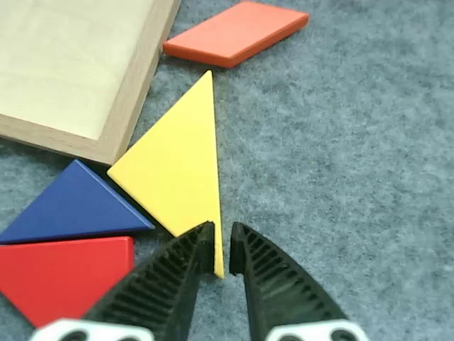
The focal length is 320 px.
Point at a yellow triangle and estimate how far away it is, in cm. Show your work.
Pixel: (167, 170)
Endpoints: (114, 180), (217, 174)
Size in pixels = √((217 - 114)² + (180 - 174)²) = 103 px
Real size ≈ 4.5 cm
Distance from the camera = focal length · real size / size in pixels = 320 · 4.5 / 103 = 14.0 cm
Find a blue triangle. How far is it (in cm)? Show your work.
Pixel: (78, 206)
Endpoints: (69, 165), (76, 237)
Size in pixels = √((76 - 69)² + (237 - 165)²) = 72 px
Real size ≈ 3.1 cm
Distance from the camera = focal length · real size / size in pixels = 320 · 3.1 / 72 = 13.8 cm
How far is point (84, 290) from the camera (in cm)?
12.7
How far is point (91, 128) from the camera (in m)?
0.150
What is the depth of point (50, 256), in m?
0.129
